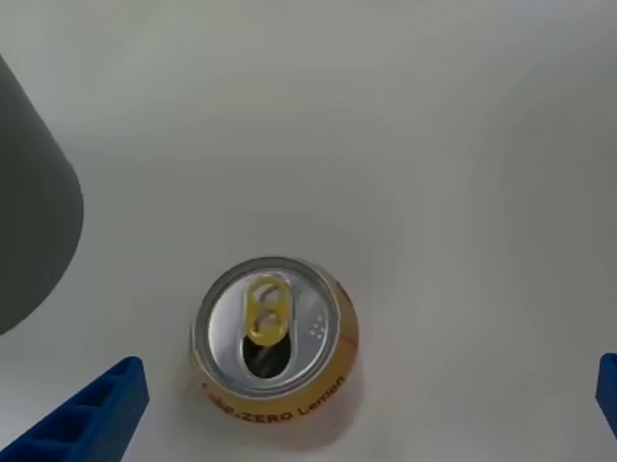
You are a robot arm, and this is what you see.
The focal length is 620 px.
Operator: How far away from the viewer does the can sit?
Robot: approx. 22.7cm
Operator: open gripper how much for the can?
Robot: approx. 6.1cm
